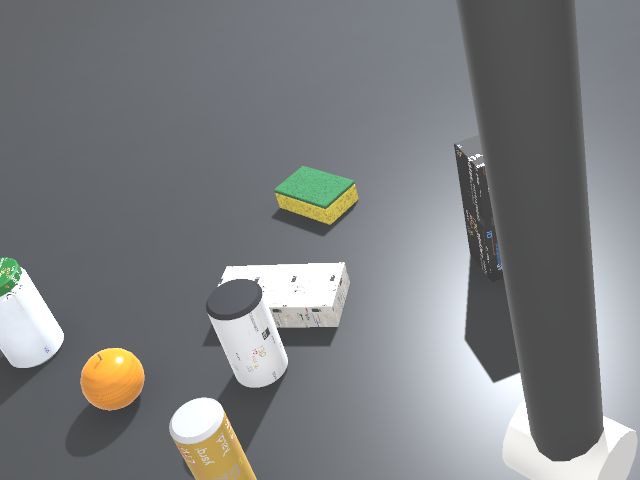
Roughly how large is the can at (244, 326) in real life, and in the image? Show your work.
True span ≈ 13.1 cm
Opposite edges: (227, 282), (268, 384)
Span in the image = sqrt((268 - 227)^2 + (384 - 282)^2) = 110 px
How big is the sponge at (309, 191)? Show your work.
True span ≈ 11.6 cm
Opposite edges: (282, 182), (351, 205)
Span in the image = sqrt((351 - 282)^2 + (205 - 182)^2) = 73 px
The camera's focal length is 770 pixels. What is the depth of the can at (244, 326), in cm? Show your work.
Depth = focal length * true span / span in the image = 770 * 13.1 / 110 = 91.7 cm
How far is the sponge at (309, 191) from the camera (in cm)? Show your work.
Depth = focal length * true span / span in the image = 770 * 11.6 / 73 = 122.4 cm
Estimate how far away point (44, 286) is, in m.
1.18
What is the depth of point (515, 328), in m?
0.50
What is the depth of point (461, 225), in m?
1.06
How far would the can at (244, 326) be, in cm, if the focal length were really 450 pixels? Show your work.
Depth = focal length * true span / span in the image = 450 * 13.1 / 110 = 53.6 cm
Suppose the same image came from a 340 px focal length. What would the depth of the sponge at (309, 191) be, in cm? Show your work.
Depth = focal length * true span / span in the image = 340 * 11.6 / 73 = 54.0 cm
